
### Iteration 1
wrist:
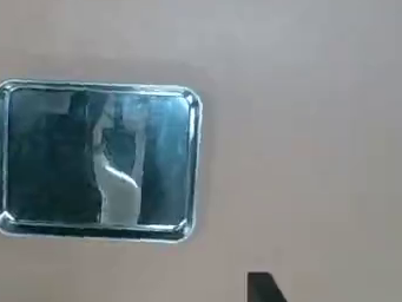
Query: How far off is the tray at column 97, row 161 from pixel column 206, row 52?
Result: 19.9 cm
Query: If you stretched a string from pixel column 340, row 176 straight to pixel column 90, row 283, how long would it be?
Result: 36.5 cm

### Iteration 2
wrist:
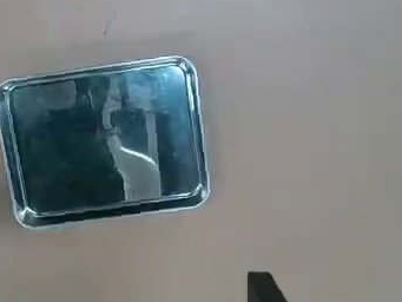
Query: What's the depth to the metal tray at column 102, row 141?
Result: 59.7 cm
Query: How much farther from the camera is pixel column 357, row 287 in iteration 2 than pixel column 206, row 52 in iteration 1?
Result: 11.0 cm

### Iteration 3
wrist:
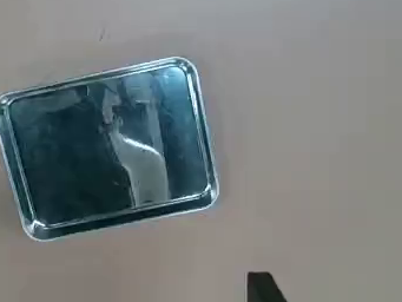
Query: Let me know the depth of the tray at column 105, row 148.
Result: 58.7 cm
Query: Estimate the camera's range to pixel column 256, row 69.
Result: 59.7 cm
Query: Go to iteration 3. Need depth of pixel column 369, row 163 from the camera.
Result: 64.6 cm
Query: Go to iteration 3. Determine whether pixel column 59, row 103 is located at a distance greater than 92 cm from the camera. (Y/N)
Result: N
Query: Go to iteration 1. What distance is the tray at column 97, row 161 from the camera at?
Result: 58.3 cm
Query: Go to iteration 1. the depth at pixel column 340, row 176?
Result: 63.5 cm
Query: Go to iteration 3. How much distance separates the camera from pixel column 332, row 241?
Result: 66.7 cm
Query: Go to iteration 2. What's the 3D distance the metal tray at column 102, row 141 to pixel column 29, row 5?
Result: 20.2 cm
